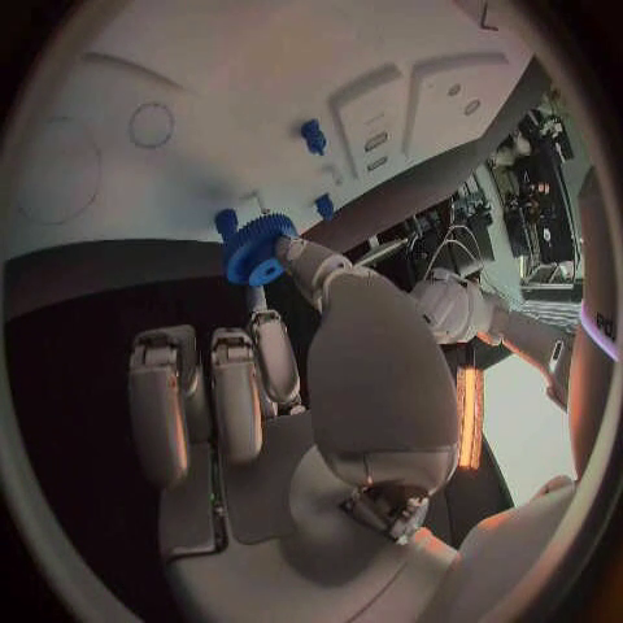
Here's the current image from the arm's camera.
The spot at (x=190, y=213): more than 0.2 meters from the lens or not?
no
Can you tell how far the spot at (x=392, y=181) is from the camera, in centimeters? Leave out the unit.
23.1
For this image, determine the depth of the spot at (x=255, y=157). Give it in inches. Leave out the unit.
4.3
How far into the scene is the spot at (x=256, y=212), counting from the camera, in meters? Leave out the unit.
0.177
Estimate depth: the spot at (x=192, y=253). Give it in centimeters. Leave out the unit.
19.4
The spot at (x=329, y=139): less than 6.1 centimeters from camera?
no
